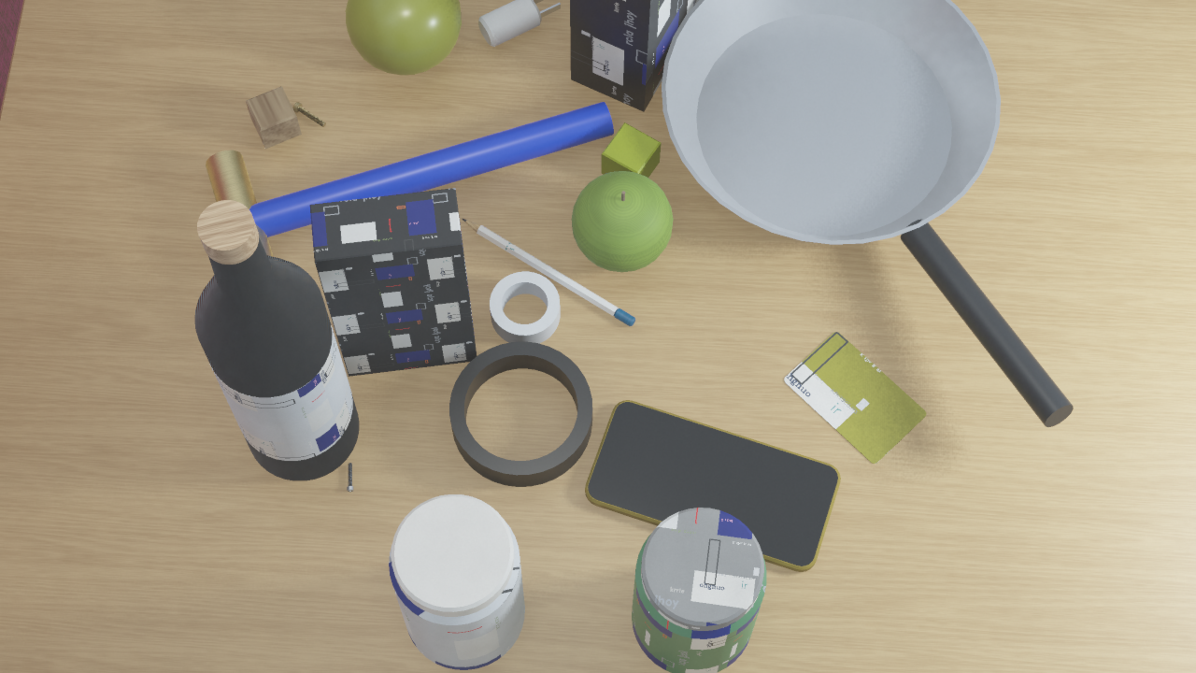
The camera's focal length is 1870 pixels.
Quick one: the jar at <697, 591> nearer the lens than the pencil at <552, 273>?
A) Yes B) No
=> A) Yes
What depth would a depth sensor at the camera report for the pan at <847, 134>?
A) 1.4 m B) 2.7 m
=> A) 1.4 m
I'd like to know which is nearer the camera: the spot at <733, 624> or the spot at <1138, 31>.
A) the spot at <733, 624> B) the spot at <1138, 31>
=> A) the spot at <733, 624>
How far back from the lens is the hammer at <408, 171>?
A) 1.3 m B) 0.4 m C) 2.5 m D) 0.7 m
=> A) 1.3 m
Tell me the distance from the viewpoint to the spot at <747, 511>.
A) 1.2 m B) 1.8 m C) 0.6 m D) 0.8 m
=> A) 1.2 m
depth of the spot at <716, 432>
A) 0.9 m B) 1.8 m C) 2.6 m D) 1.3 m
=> D) 1.3 m
